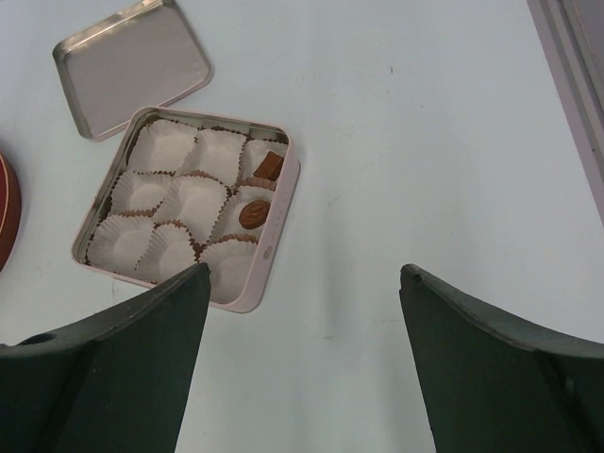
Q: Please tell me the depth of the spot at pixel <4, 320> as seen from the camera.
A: 0.396 metres
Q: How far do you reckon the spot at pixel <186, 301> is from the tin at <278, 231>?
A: 0.248 metres
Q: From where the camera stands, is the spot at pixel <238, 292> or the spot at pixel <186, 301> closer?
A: the spot at pixel <186, 301>
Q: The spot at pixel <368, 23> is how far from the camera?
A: 0.452 metres
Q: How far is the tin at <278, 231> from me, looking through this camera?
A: 0.368 metres
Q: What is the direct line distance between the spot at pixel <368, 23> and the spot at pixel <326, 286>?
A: 0.329 metres
